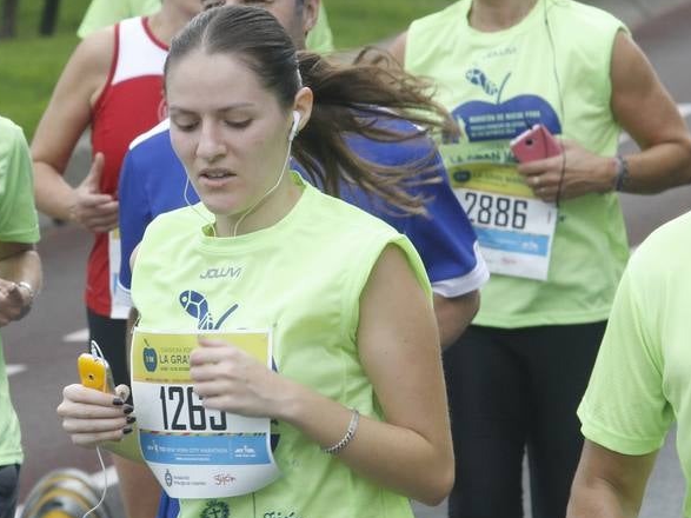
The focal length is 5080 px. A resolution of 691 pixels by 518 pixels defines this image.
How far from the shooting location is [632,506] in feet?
27.7

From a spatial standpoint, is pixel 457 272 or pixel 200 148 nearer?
pixel 200 148

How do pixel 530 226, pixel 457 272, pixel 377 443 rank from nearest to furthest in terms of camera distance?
pixel 377 443 → pixel 457 272 → pixel 530 226

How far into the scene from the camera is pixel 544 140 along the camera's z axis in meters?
12.2

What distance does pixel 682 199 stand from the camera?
24.9m

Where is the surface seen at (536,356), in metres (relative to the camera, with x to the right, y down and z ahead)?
(0.46, 0.24, 12.34)

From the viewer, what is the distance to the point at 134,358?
28.6 feet

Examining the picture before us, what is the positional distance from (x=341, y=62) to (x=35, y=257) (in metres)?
2.14

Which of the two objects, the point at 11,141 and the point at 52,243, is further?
the point at 52,243

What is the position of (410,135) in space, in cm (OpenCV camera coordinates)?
(13, -24, 1004)

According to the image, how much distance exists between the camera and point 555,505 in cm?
1242

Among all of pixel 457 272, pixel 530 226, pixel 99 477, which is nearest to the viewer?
pixel 457 272

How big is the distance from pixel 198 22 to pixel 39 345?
1188cm

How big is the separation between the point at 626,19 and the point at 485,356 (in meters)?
22.2

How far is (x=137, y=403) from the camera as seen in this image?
8.67 m

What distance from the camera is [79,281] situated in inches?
904

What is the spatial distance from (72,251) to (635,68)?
11.8 m

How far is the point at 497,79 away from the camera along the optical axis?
493 inches

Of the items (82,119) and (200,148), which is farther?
(82,119)

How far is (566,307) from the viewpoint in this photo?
1237cm

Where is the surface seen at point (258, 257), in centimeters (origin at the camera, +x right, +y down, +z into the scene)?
(-15, 0, 854)

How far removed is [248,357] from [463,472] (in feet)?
13.1

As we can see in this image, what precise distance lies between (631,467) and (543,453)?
12.9ft
